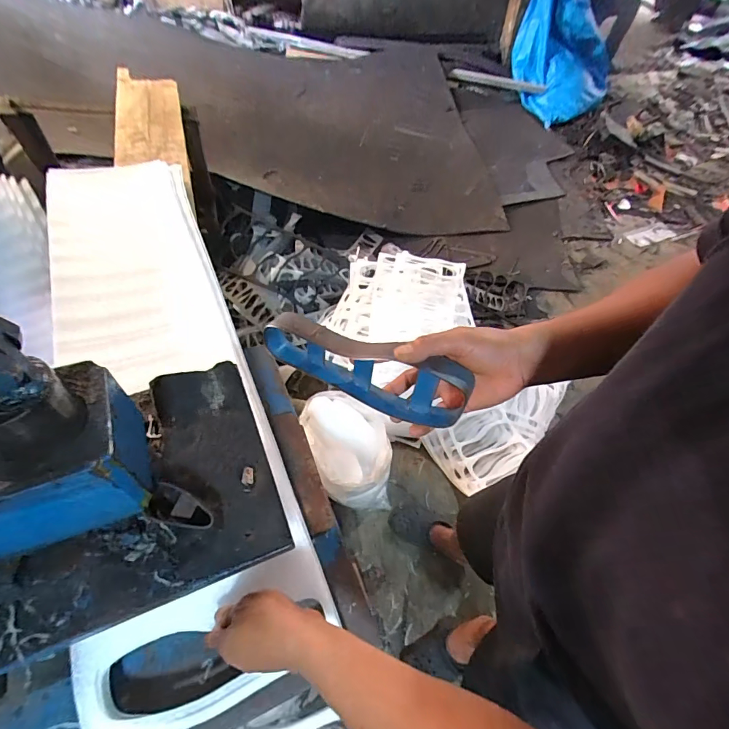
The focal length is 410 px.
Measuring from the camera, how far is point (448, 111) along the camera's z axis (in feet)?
7.45

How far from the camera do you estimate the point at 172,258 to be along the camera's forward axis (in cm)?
82.3

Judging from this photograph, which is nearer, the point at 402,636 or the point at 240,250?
the point at 402,636

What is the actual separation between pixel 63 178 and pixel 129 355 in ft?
1.84

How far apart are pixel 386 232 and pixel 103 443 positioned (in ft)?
5.82

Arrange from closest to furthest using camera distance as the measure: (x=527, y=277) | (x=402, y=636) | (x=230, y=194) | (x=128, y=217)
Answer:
1. (x=128, y=217)
2. (x=402, y=636)
3. (x=230, y=194)
4. (x=527, y=277)

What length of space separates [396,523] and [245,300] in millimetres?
946

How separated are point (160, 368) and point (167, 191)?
1.666 ft

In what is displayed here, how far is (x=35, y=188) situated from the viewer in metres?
1.37

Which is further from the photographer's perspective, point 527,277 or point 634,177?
point 634,177

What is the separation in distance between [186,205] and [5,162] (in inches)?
37.86

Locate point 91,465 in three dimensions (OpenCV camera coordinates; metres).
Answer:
(-0.203, 0.075, 0.306)

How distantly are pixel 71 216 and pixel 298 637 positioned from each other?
0.95 meters

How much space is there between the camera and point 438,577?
1.20 meters

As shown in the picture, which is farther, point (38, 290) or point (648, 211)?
point (648, 211)

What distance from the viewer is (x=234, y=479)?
45.7 cm

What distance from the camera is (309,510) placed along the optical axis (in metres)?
0.56

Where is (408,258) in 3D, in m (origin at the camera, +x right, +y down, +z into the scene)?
(0.167, -0.394, 1.526)

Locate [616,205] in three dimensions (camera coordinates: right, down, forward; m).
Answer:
(1.348, -0.847, 2.155)

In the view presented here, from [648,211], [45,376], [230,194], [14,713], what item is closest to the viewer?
[45,376]

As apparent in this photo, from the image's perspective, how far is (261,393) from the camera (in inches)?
25.93

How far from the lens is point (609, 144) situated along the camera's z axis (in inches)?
89.85

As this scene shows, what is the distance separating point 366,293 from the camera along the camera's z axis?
60.22 inches
